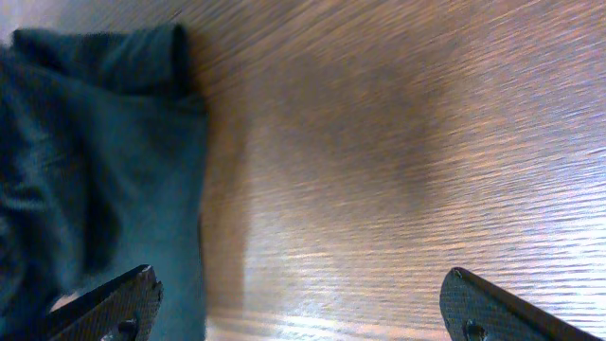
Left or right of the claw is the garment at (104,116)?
Left
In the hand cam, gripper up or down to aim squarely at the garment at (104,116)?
Up
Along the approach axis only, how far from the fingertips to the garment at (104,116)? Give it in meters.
0.096 meters
